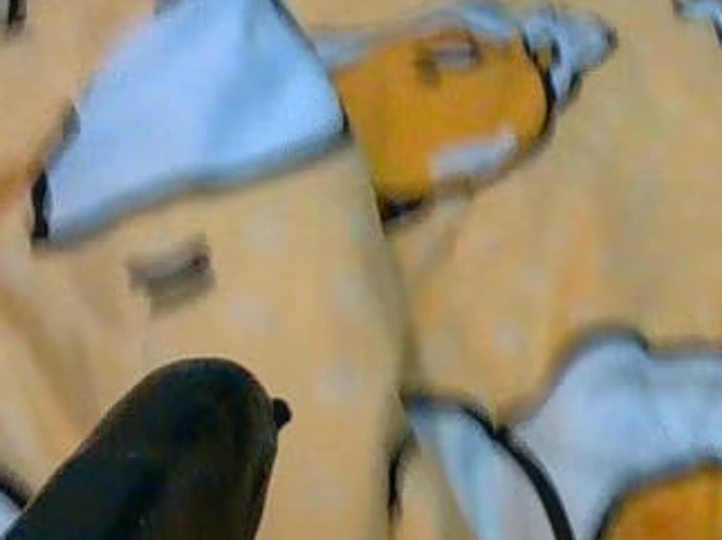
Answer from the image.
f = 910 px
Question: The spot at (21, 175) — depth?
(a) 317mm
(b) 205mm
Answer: a

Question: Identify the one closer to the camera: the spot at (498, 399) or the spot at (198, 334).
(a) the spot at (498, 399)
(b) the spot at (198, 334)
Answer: b

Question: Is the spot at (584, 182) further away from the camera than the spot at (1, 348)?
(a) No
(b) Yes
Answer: b

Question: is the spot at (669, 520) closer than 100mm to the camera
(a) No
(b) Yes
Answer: a

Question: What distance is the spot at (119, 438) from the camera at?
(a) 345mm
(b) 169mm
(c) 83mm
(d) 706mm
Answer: c

